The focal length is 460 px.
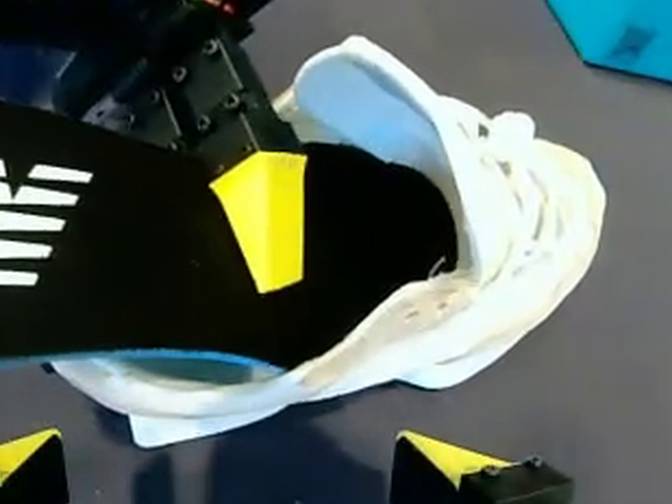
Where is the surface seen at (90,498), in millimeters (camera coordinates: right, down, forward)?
(-122, 130, 187)

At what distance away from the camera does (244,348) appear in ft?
0.38

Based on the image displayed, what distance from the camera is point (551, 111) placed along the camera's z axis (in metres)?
0.31

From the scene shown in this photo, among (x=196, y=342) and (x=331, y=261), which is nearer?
(x=196, y=342)

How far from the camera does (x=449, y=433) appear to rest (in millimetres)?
224

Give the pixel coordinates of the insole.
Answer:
(72, 250)

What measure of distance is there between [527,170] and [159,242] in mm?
150

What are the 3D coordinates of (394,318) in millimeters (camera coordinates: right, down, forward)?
(18, 19, 136)

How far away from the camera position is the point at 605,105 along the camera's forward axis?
327mm

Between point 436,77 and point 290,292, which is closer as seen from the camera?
point 290,292

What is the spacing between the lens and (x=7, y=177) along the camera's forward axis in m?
0.07

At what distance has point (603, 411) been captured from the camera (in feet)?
0.78

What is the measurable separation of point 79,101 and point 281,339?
11.8cm

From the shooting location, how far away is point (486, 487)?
7.2cm

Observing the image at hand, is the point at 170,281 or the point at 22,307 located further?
the point at 170,281

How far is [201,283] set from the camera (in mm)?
109

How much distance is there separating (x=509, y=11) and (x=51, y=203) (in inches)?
16.05

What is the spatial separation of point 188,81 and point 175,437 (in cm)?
16.1
